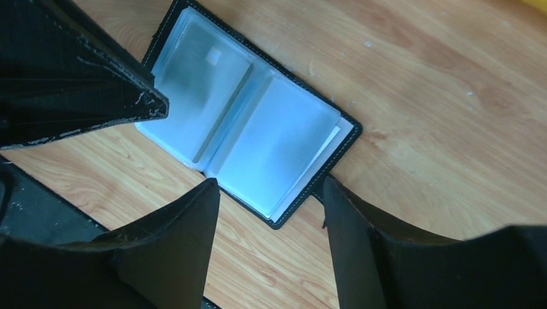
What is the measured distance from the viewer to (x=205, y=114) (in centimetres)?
19.7

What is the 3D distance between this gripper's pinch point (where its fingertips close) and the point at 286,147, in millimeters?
51

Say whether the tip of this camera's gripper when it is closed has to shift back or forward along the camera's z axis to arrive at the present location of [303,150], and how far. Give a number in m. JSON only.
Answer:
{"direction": "forward", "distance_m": 0.042}

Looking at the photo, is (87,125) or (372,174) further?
(372,174)

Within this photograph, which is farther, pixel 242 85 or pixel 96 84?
pixel 242 85

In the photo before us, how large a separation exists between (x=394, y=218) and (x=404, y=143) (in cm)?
10.9

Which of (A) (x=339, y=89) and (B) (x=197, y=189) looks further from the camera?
(A) (x=339, y=89)

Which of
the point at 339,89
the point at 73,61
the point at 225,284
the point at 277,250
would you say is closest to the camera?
the point at 73,61

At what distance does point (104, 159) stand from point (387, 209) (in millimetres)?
236

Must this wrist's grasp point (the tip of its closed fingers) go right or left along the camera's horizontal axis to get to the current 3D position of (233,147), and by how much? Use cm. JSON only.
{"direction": "left", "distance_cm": 2.1}

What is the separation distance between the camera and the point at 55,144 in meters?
0.249

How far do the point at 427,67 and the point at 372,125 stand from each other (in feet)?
0.157

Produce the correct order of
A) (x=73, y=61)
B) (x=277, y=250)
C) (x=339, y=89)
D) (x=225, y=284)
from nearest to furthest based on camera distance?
(x=73, y=61) → (x=339, y=89) → (x=277, y=250) → (x=225, y=284)

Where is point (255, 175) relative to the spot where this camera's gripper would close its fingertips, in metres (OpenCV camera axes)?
(-0.005, -0.002, 0.054)

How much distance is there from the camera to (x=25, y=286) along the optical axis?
38mm

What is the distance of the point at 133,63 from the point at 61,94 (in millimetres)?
55

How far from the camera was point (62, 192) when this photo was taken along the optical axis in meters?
0.262

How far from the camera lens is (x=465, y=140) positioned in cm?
17.5

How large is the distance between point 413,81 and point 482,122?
5.0 cm

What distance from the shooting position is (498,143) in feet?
0.564

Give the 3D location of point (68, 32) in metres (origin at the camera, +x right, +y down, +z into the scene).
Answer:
(-0.084, -0.050, 0.114)

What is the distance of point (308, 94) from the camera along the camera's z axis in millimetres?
181

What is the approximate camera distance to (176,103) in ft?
0.657

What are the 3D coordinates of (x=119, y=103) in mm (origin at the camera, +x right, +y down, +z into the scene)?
(-80, -26, 145)

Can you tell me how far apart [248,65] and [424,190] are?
146mm

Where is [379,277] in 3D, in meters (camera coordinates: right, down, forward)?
(0.027, 0.031, 0.068)

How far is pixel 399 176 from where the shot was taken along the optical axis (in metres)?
0.190
